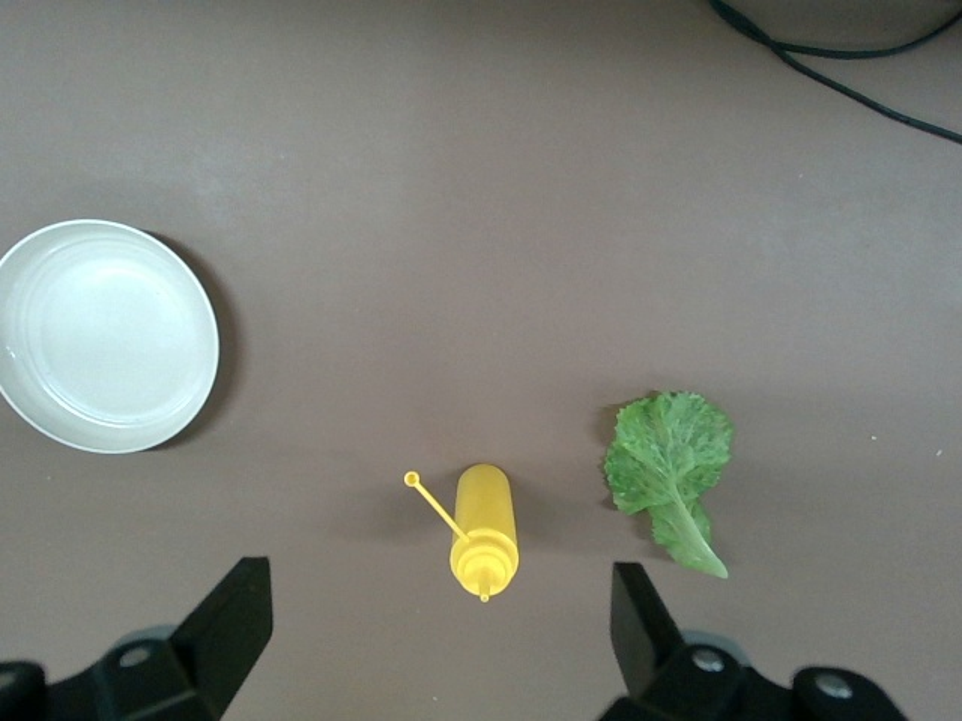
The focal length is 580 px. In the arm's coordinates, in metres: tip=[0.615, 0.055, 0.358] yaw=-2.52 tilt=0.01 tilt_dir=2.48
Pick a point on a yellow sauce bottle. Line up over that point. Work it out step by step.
Yellow sauce bottle: pixel (486, 556)
Where the gripper would land: (467, 378)
Gap right in the picture ≈ 0.013 m
Gap up in the picture ≈ -0.097 m
Picture right, in the arm's axes = (cos(yaw), sin(yaw)) = (cos(-2.52), sin(-2.52)) = (-0.813, -0.582)
Picture up, in the arm's axes = (-sin(yaw), cos(yaw)) = (0.582, -0.813)
Move = gap right * picture right + gap up * picture up = 0.013 * (-0.813, -0.582) + (-0.097) * (0.582, -0.813) = (-0.067, 0.071) m
Goal = tip + move = (0.615, 0.055) + (-0.067, 0.071) = (0.548, 0.126) m
Length of the move = sqrt((-0.067)^2 + 0.071^2) = 0.098 m
Lined up already (within 0.02 m)? 0.098 >= 0.02, so no
